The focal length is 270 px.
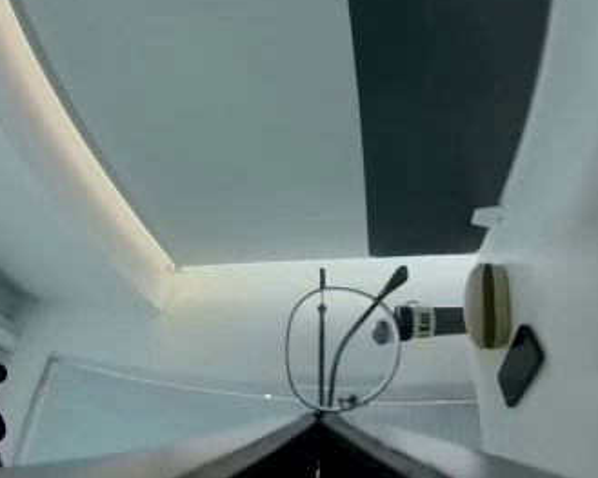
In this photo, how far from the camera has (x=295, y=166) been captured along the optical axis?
0.669 meters

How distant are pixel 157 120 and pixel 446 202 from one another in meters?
0.670

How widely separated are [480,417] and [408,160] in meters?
0.647

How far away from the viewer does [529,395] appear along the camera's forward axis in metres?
0.318

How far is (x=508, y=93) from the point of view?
314 mm

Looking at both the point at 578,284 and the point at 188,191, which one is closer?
the point at 578,284

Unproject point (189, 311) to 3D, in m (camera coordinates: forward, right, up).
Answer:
(0.985, -0.417, -0.267)

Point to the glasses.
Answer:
(340, 342)

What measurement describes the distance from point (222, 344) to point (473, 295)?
2.503ft

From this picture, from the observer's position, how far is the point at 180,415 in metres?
0.758

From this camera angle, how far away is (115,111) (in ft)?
2.005

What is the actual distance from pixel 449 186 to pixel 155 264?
41.67 inches

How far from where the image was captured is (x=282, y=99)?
0.556m

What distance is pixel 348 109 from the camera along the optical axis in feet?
1.801

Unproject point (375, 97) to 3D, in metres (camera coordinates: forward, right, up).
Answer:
(0.368, 0.105, 0.205)

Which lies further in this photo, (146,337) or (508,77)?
(146,337)

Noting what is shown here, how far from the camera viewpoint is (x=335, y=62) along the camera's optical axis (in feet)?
1.594

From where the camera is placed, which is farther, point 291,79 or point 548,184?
point 291,79
